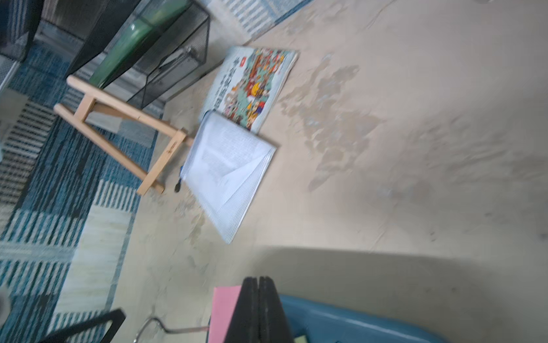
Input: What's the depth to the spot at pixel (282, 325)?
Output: The camera is 0.069 metres from the spot at pixel (282, 325).
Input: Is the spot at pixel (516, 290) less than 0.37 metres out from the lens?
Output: yes
